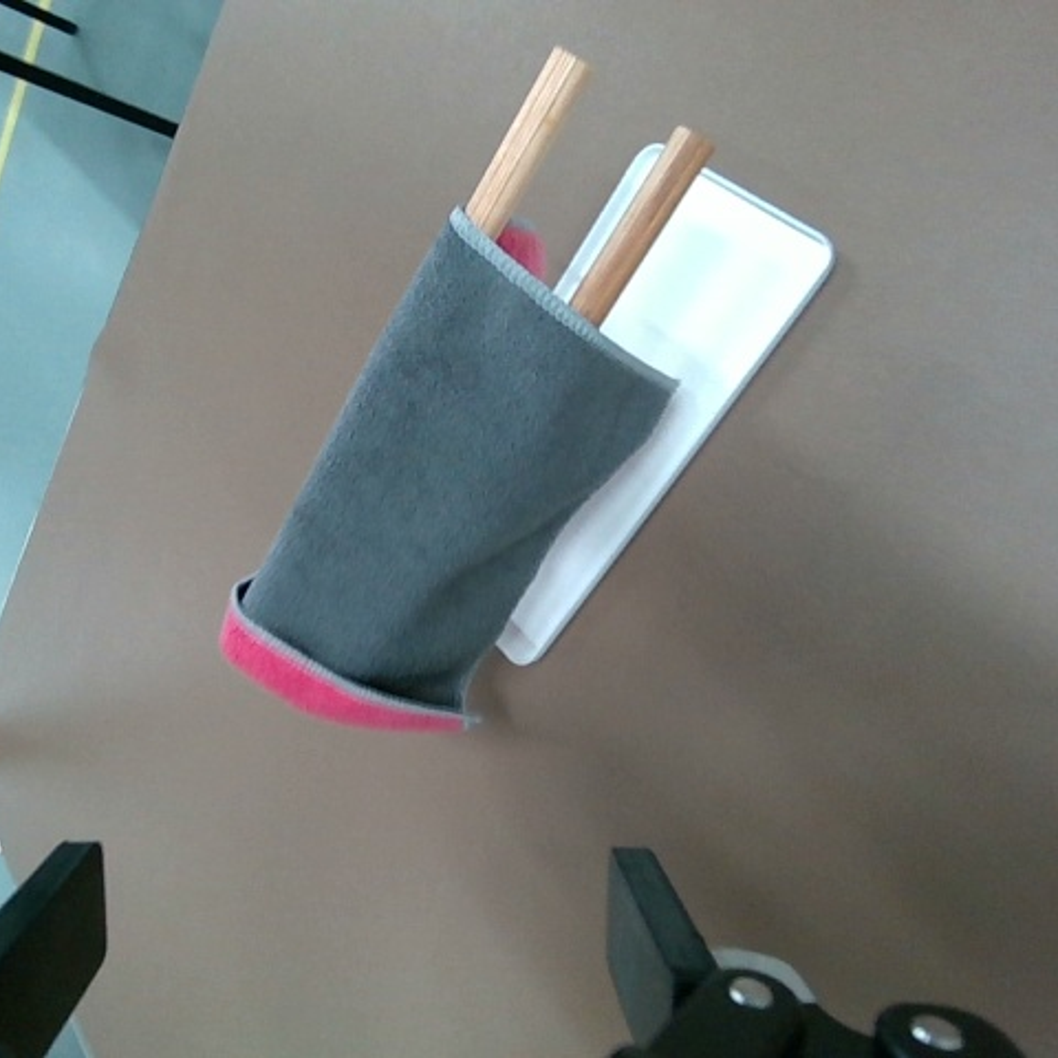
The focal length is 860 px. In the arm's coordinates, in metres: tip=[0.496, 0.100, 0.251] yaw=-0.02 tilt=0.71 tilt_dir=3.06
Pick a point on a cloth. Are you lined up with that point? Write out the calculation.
Cloth: pixel (490, 413)
Going straight down, the gripper lands at: (786, 656)
Error right in the image ≈ -0.073 m
Error up in the image ≈ 0.101 m
Image right, in the arm's axes = (cos(yaw), sin(yaw)) = (cos(-0.02), sin(-0.02)) = (1.000, -0.020)
Image up, in the arm's axes = (-sin(yaw), cos(yaw)) = (0.020, 1.000)
Move = error right × image right + error up × image up = -0.073 × (1.000, -0.020) + 0.101 × (0.020, 1.000) = (-0.071, 0.102) m
New position = tip + move = (0.496, 0.100) + (-0.071, 0.102) = (0.425, 0.202) m
Length of the move = √((-0.071)² + 0.102²) = 0.124 m
Lined up (within 0.02 m)? 0.124 ≥ 0.02, so no
